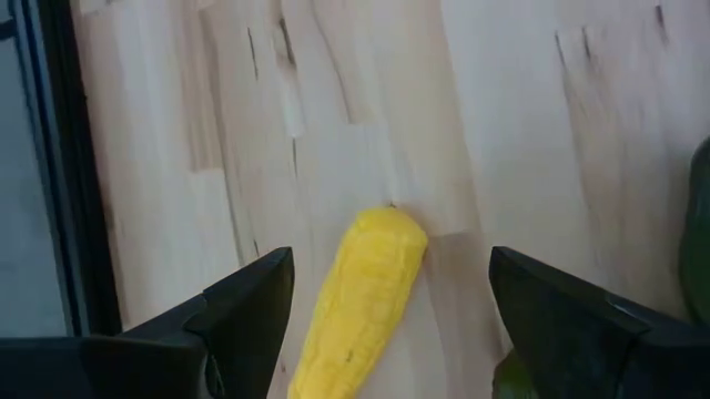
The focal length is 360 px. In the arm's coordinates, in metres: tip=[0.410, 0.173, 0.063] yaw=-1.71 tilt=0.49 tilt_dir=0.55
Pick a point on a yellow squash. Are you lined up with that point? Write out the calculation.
Yellow squash: at (366, 288)
Spot straight below the gripper: (411, 254)
Gap right in the picture ≈ -0.017 m
Gap up in the picture ≈ -0.014 m
Picture right, in the arm's axes = (cos(yaw), sin(yaw)) = (cos(-1.71), sin(-1.71)) = (-0.139, -0.990)
Picture up, in the arm's axes = (-sin(yaw), cos(yaw)) = (0.990, -0.139)
Move = gap right × picture right + gap up × picture up = -0.017 × (-0.139, -0.990) + (-0.014) × (0.990, -0.139) = (-0.011, 0.019) m
Goal = tip + move = (0.410, 0.173) + (-0.011, 0.019) = (0.399, 0.192) m
Distance to move = √((-0.011)² + 0.019²) = 0.022 m
Lined up (within 0.02 m)? 0.022 ≥ 0.02, so no
